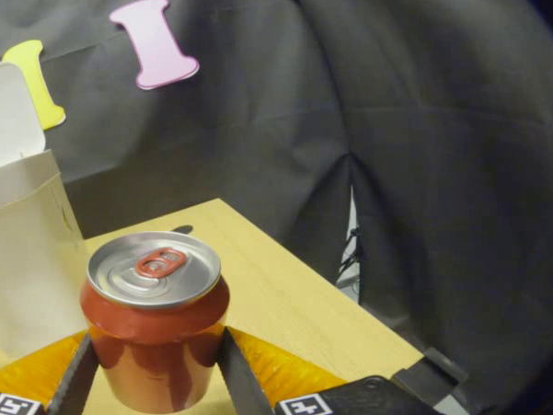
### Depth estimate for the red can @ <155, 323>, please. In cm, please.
8

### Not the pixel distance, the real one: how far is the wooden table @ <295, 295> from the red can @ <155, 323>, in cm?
32

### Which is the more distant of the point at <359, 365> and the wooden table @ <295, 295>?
wooden table @ <295, 295>

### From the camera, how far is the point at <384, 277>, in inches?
37

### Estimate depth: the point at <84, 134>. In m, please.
0.60

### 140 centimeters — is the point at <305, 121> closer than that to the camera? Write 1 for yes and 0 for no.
1

